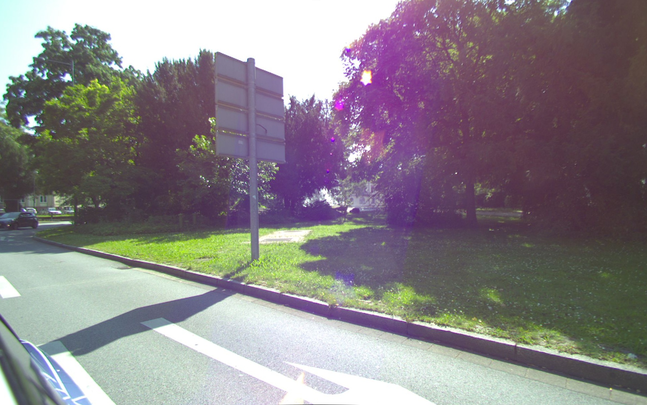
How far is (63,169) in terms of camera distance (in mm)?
19084

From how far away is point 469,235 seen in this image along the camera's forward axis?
37.9 ft

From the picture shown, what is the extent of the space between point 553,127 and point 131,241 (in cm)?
1544

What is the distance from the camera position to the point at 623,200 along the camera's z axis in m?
9.83

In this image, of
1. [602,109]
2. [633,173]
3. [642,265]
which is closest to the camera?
[642,265]

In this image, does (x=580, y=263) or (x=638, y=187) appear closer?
(x=580, y=263)

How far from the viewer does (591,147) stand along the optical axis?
842cm

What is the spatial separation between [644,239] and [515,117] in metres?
4.71

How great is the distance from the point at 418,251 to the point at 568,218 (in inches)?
218

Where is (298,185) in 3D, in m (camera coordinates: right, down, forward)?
(-1.54, -1.20, 26.28)

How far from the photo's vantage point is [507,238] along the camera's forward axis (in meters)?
10.3

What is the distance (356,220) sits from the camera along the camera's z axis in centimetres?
2396

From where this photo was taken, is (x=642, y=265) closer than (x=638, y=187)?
Yes

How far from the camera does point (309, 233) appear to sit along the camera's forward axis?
14904 millimetres

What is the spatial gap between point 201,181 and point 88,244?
5458 mm

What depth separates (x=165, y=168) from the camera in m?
21.8

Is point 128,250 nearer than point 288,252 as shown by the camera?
No

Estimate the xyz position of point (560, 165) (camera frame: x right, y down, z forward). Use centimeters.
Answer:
(649, -94, 902)

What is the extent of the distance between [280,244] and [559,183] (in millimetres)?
9986

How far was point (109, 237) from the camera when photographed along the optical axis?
53.7 feet

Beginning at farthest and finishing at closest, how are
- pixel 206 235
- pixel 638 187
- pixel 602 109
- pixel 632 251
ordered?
1. pixel 206 235
2. pixel 638 187
3. pixel 602 109
4. pixel 632 251

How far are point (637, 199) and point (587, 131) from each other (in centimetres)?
352

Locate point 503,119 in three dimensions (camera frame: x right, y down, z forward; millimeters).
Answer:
(5372, -2307, 9761)
